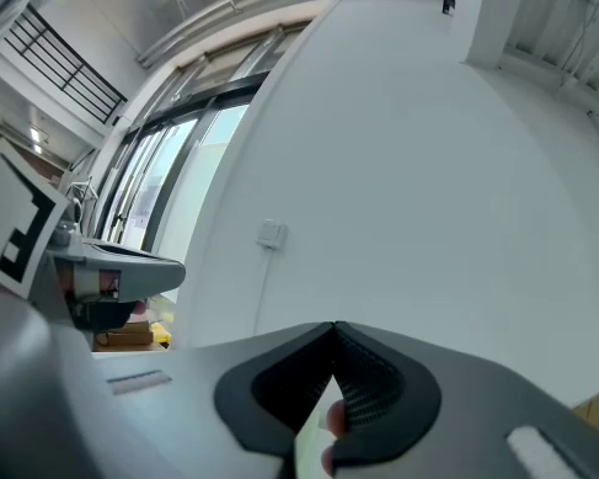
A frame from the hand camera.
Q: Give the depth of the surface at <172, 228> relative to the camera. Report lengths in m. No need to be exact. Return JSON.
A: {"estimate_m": 1.37}
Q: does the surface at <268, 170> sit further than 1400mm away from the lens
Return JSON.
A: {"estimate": false}
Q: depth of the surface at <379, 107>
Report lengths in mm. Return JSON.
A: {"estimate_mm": 611}
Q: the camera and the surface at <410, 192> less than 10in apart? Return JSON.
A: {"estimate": false}
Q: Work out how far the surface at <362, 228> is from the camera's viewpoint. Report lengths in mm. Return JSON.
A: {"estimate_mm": 537}
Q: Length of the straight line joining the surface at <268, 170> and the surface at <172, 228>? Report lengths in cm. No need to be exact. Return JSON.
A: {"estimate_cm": 111}
